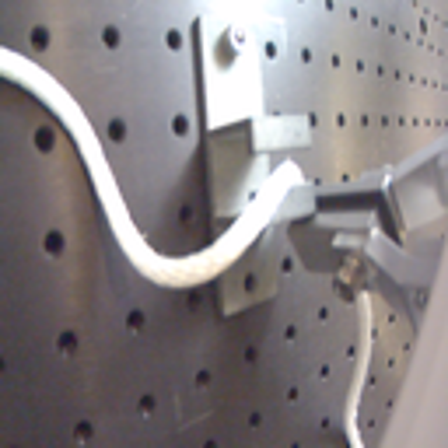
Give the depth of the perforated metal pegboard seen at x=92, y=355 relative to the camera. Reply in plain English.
That's 0.114 metres.
